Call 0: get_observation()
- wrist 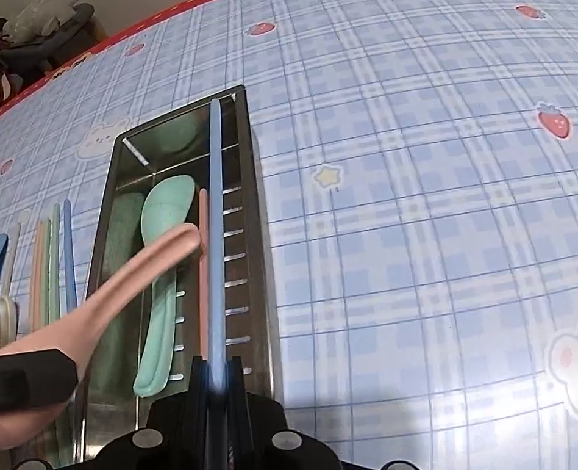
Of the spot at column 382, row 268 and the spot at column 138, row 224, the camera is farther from the spot at column 138, row 224.
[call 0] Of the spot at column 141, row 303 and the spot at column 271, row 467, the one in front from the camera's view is the spot at column 271, row 467.
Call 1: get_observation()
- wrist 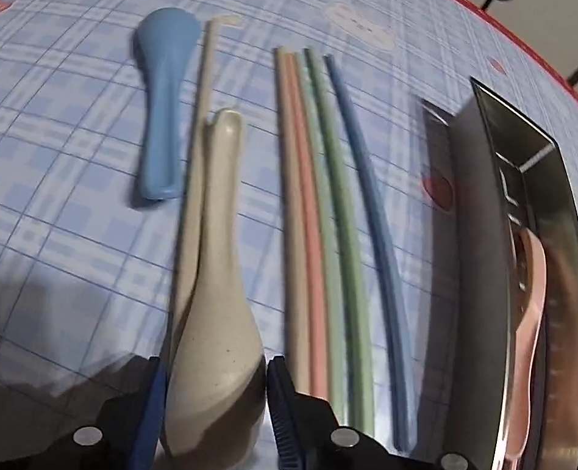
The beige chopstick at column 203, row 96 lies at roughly 180 mm from the camera.
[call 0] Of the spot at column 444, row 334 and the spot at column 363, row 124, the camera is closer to the spot at column 444, row 334.
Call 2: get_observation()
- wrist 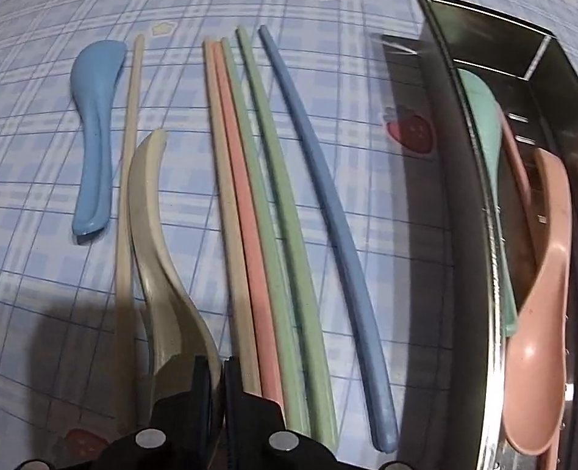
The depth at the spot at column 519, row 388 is 115 mm.
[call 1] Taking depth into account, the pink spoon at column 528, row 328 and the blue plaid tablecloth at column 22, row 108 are 290 mm apart.
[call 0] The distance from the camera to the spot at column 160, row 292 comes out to 199 mm.
